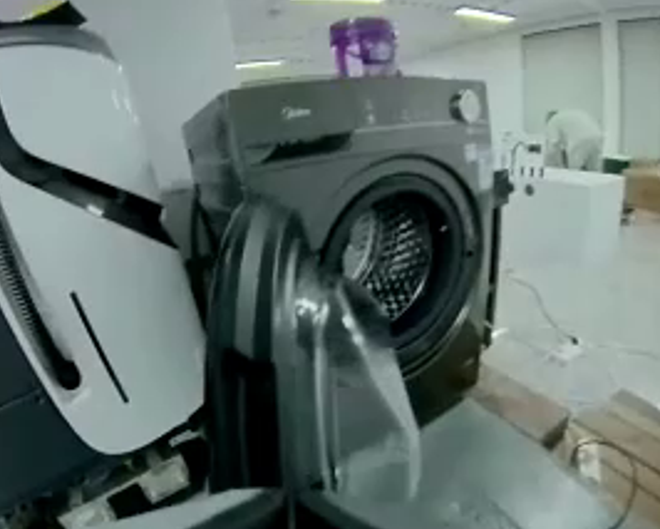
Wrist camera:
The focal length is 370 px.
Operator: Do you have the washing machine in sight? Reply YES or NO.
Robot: YES
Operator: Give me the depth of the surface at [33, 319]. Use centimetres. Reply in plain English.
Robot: Along the camera's viewing axis, the surface at [33, 319] is 50.2 centimetres out.
